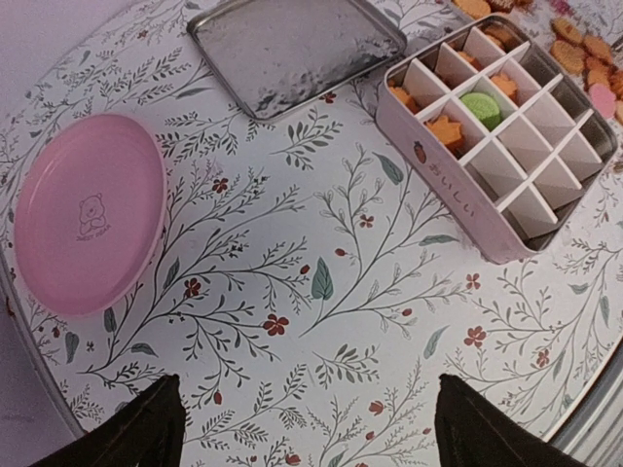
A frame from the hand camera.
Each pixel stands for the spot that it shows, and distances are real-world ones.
Could you work out the distance between the point at (339, 443) and the point at (324, 315)? No need to be exact.
Answer: About 11 cm.
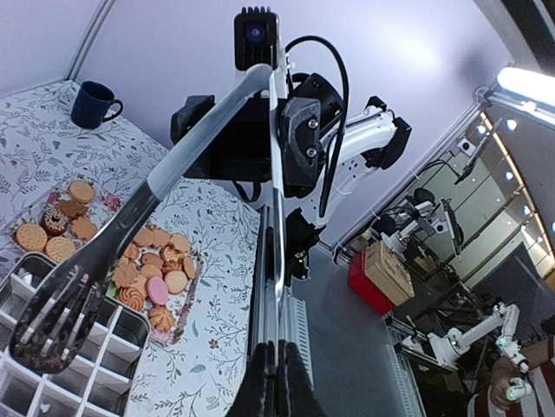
Could you work out the distance between the point at (133, 352) and the point at (123, 389)? No need to be exact.
Answer: About 5 cm.
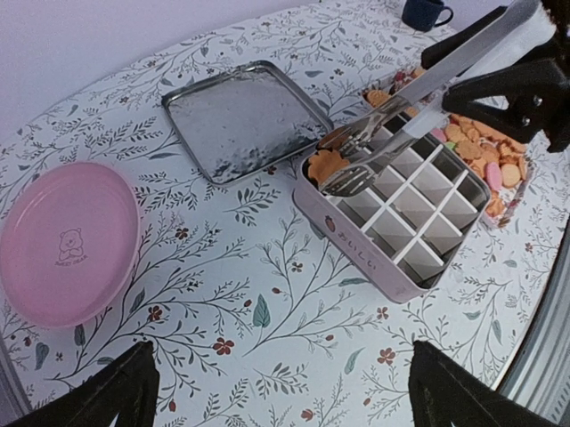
Could you work out the distance between the point at (216, 237) and the point at (438, 26)? No need to be exact.
Answer: About 73 cm.
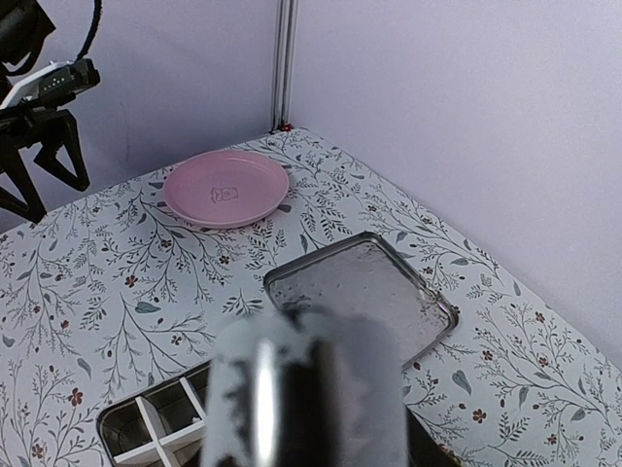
Could you work out the distance between the point at (451, 431) and the point at (552, 318)? No need to be exact.
Answer: About 25 cm.
